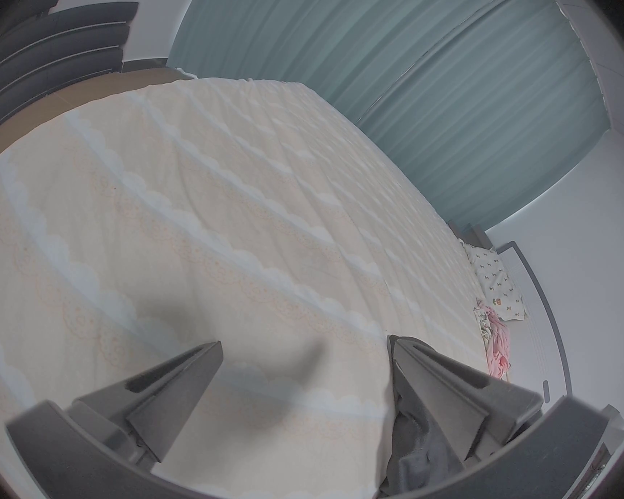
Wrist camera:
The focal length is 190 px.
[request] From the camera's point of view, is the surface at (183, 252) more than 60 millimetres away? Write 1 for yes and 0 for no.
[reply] 1
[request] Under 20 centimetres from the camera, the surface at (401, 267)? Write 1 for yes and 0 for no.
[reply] 0
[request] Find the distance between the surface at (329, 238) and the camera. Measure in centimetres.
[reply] The distance between the lens and the surface at (329, 238) is 21.2 centimetres.
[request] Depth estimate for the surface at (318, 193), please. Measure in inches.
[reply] Seen from the camera, the surface at (318, 193) lies at a depth of 9.9 inches.
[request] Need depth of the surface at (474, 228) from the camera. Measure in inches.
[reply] The surface at (474, 228) is at a depth of 60.7 inches.
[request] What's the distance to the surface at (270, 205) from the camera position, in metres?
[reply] The camera is separated from the surface at (270, 205) by 0.187 metres.
